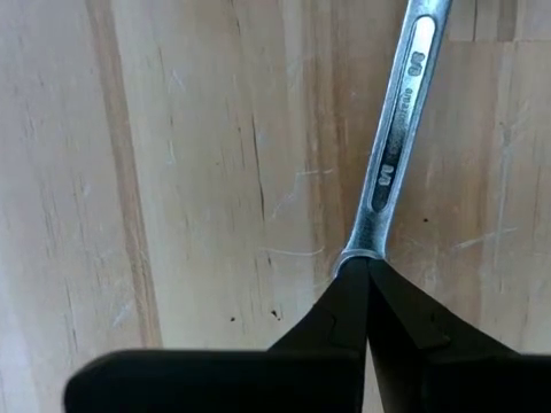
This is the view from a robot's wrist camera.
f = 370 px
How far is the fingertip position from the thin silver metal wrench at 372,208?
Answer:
2.0cm
